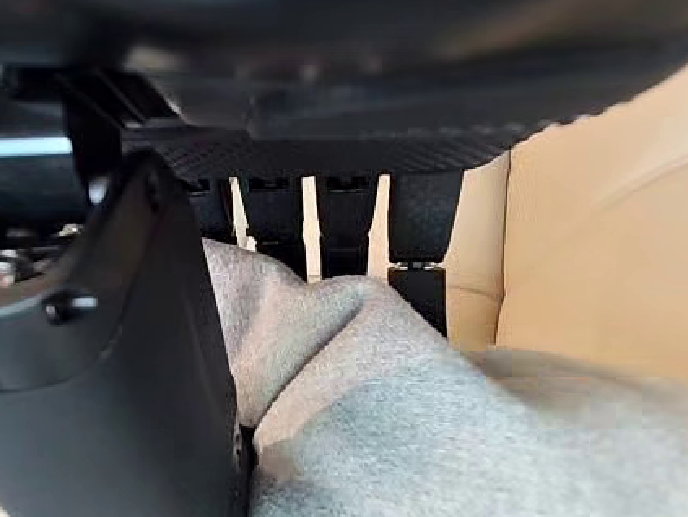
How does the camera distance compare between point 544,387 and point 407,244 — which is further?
point 407,244

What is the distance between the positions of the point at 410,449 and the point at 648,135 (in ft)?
1.502

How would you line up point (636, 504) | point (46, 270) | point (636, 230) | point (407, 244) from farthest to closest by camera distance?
1. point (636, 230)
2. point (407, 244)
3. point (636, 504)
4. point (46, 270)

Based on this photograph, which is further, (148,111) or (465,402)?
(465,402)

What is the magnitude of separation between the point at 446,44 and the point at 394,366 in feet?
0.176

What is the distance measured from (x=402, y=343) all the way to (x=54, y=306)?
0.204 ft

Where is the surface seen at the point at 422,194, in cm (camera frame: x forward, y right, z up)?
(12.1, 1.8, 1.5)

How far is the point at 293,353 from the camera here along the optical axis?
98 mm

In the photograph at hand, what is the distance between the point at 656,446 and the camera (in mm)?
90

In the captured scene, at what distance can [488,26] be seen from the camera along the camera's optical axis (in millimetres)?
50

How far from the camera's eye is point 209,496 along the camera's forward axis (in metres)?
0.065

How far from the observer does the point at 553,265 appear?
0.497 meters

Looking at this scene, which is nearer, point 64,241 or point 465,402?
point 64,241

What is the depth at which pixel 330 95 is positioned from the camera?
2.11 inches

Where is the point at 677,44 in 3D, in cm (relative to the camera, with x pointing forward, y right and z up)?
(6.0, 3.6, 2.3)

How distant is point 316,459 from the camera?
7.6cm

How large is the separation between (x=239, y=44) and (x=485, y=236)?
0.586 meters

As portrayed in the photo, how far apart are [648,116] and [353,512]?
0.484 metres

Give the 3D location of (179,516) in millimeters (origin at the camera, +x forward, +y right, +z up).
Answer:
(61, -22, -35)

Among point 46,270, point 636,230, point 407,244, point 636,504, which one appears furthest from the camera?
point 636,230

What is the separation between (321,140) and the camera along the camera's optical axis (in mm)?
83

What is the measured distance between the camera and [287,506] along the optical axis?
7.3 centimetres
